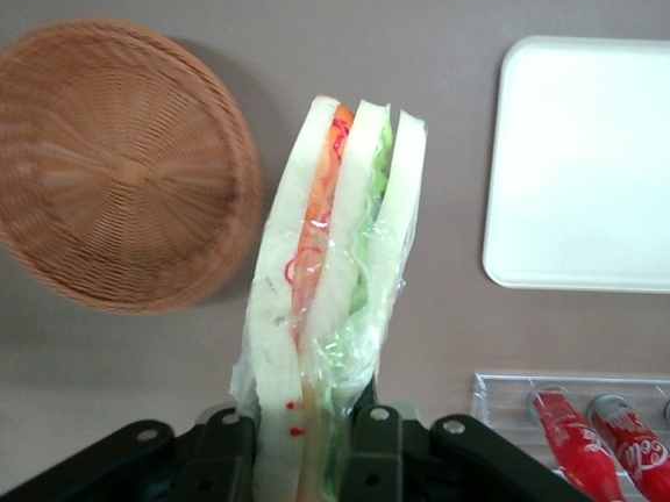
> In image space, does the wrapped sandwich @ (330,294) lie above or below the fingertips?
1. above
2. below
1
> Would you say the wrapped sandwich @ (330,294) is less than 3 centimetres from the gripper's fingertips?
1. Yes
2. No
2
